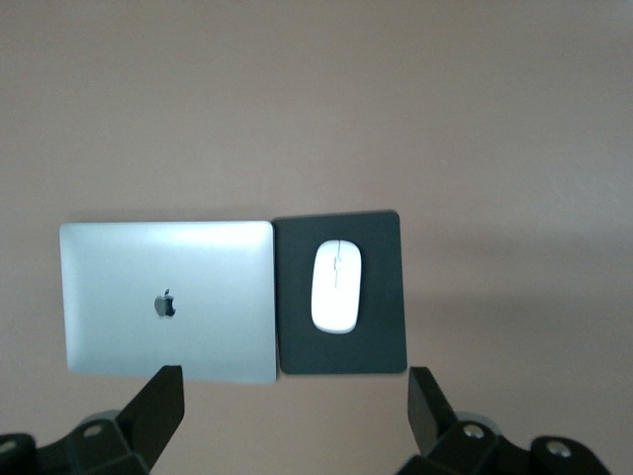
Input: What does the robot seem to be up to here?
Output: It seems to be hovering its open gripper near a laptop and a mouse on a mat, perhaps to pick up or arrange something.
Input: Estimate the real-world distance between the white mouse at 336,285 and the spot at 393,155. (Unit: metres) Answer in JSON.
Output: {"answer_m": 0.172}
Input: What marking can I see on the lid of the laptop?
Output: A dark apple logo
Input: Distance from the spot at 491,399 to the closed silver laptop at 163,297 in metres? Answer in JSON.
Output: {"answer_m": 0.438}
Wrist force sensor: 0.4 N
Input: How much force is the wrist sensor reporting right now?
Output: 0.4 N
Input: In this image, is the closed silver laptop at 163,297 over 0.3 meters away from the camera? Answer in JSON.
Output: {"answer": true}
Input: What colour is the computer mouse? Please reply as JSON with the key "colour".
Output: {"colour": "white"}
Input: In this photo, does the white mouse at 336,285 lie less than 0.3 meters from the point the shot was taken from? Answer in JSON.
Output: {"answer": false}
